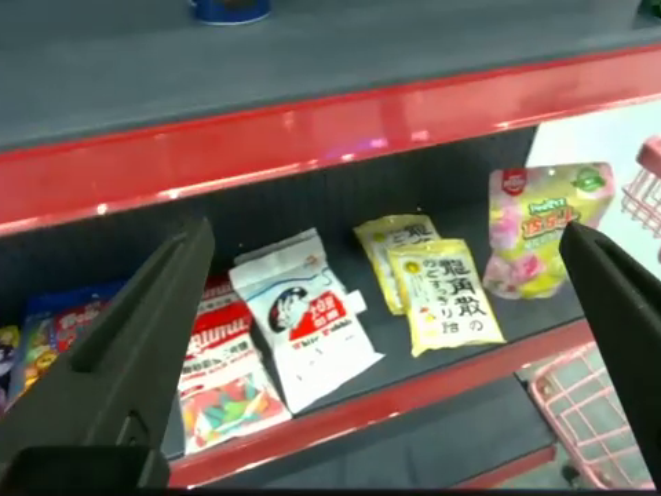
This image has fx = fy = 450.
line length point column 39, row 109 to point column 479, row 305 (cm):
54.8
range to point column 554, row 437 (cm):
88.8
true distance point column 54, row 188 to point column 276, row 445 (cm):
41.3
point column 64, row 126 depth value (cm):
24.6
lens-to-point column 511, row 301 distance (cm):
65.3
point column 64, row 126 distance from point column 554, row 437 (cm):
99.0
